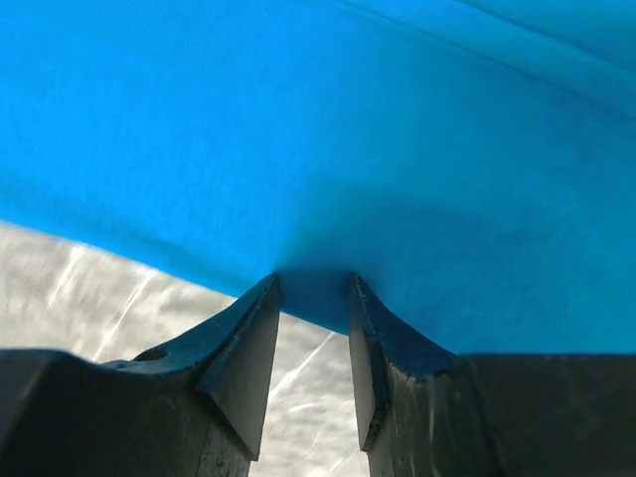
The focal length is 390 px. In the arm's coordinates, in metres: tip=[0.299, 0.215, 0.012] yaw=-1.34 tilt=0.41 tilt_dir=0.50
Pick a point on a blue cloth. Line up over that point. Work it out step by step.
Blue cloth: pixel (438, 148)
Going straight down, the gripper lands at: (312, 283)
Offset right in the image ≈ 0.041 m
Offset up in the image ≈ 0.053 m
Image right, in the arm's axes = (cos(yaw), sin(yaw)) = (cos(-1.34), sin(-1.34)) = (0.229, -0.973)
Image up, in the arm's axes = (-sin(yaw), cos(yaw)) = (0.973, 0.229)
Move = offset right * image right + offset up * image up = 0.041 * (0.229, -0.973) + 0.053 * (0.973, 0.229) = (0.061, -0.028) m
Target = tip + move = (0.299, 0.215) + (0.061, -0.028) = (0.360, 0.187) m
Length of the move = sqrt(0.061^2 + (-0.028)^2) = 0.067 m
Lined up to begin with (within 0.02 m)? 0.067 >= 0.02, so no
